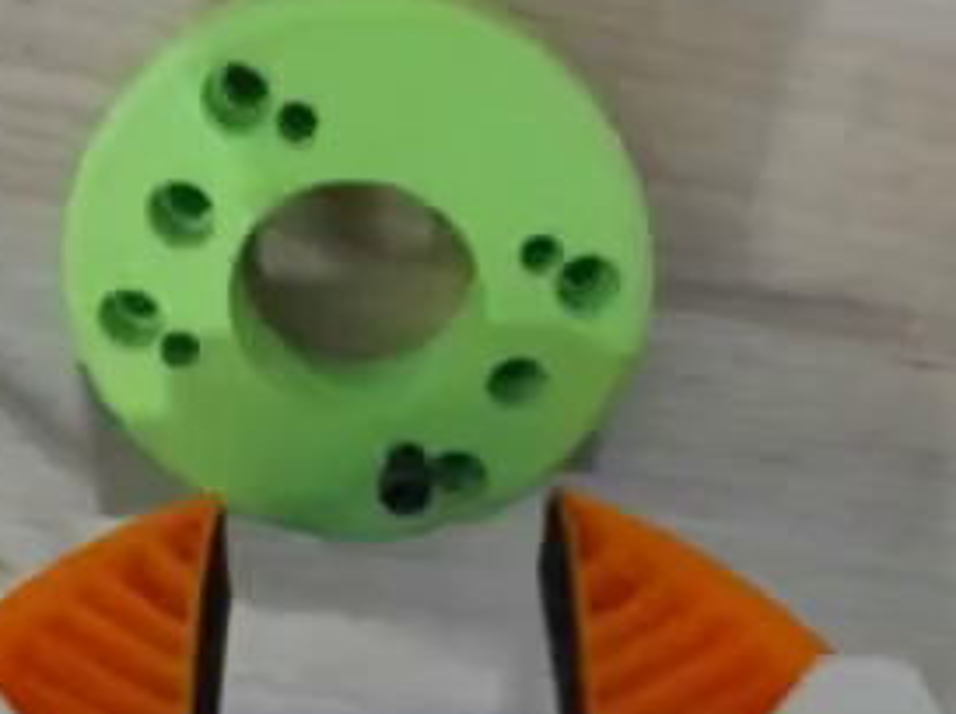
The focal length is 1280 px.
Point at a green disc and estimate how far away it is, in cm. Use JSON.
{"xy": [351, 78], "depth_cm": 17.4}
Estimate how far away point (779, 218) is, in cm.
20.3
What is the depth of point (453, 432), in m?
0.203
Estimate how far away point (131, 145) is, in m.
0.181
